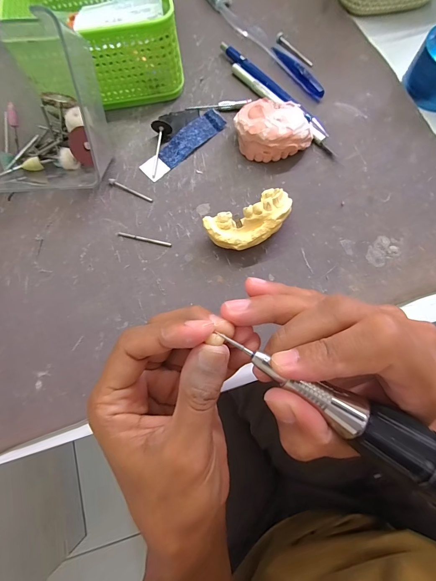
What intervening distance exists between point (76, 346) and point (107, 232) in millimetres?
91

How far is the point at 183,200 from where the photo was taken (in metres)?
0.244

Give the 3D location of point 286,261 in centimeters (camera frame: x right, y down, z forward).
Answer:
(5.3, -2.3, 22.7)

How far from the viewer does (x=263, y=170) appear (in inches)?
9.86

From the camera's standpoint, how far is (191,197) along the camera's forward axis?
0.244 metres

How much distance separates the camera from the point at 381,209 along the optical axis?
239 millimetres

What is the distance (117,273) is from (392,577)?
0.346 m

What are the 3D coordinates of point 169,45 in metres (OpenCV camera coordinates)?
(-0.038, -0.193, 0.231)

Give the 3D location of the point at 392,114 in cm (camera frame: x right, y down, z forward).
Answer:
(15.7, -15.8, 26.4)

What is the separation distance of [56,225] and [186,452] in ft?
0.666

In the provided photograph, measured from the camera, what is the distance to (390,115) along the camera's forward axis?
0.264 metres

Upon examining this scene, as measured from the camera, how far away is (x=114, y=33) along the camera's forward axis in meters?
0.217

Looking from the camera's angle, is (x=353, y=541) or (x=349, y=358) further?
(x=353, y=541)

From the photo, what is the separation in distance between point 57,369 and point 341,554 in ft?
1.118

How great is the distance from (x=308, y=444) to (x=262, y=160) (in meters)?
0.216

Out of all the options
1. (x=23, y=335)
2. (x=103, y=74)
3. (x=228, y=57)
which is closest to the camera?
(x=23, y=335)

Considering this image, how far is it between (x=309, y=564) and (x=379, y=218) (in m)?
0.359

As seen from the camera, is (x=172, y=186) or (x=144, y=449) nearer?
(x=144, y=449)

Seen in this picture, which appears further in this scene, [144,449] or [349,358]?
[144,449]

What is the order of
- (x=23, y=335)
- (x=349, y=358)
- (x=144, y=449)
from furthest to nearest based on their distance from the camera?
1. (x=23, y=335)
2. (x=144, y=449)
3. (x=349, y=358)

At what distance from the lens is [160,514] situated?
13.6cm

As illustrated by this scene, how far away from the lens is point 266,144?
0.230m

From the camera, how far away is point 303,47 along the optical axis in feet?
0.950
